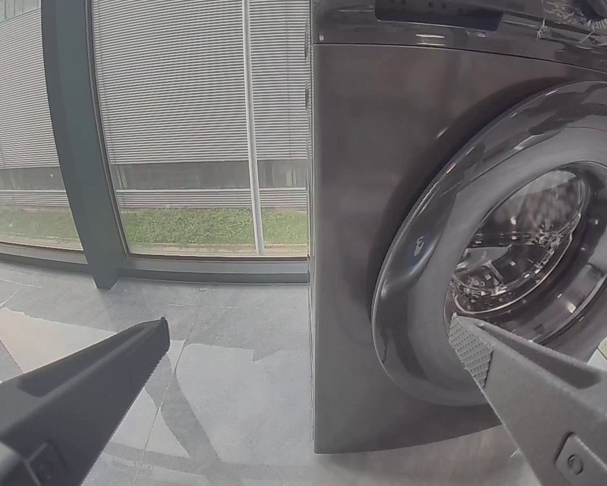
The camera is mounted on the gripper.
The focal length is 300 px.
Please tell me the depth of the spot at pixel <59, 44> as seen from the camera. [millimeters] 577 mm
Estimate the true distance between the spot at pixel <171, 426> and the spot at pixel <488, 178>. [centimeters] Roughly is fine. 76 cm
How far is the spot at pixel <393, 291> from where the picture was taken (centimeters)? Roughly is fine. 29 cm
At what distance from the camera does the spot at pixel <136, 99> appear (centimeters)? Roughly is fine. 80 cm
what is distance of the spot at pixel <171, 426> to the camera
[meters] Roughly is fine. 0.61 m
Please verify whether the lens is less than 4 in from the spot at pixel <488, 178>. No
